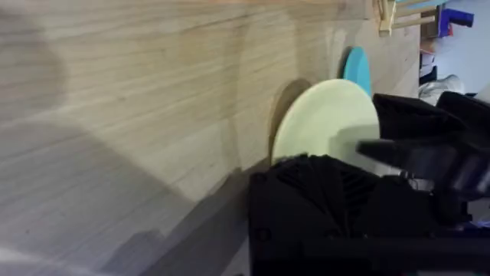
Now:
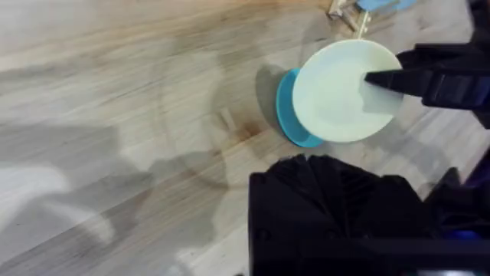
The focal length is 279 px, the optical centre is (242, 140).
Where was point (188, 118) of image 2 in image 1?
[278, 87]
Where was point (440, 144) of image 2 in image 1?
hidden
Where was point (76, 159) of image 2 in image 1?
[138, 139]
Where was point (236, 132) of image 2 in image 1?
hidden
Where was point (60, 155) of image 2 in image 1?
[108, 127]
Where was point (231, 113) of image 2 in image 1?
hidden
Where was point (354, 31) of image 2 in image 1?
[382, 20]
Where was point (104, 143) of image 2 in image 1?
[183, 112]
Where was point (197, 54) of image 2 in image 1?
out of view
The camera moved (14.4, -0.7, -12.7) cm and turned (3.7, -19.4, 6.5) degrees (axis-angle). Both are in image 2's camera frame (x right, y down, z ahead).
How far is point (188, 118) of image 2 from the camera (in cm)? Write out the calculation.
Same point in image 1: (278, 87)
Lens distortion: small
Without the rotation = (278, 87) rotated by (-3.7, 19.4, -6.5) degrees = (375, 91)
Disparity in x = 375 - 188 = 187 px
Pixels from centre = 375 - 242 = 133 px
Depth = (focal length * move right - pixels from centre * move ahead) / disparity = (279 * 14.4 - 133 * (-12.7)) / 187 = (4017.6 - (-1689.1)) / 187 = 5706.7 / 187 = 30.5 cm
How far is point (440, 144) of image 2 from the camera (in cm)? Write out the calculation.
Same point in image 1: hidden, so can't triangulate
Estimated depth ≈ 65.7 cm
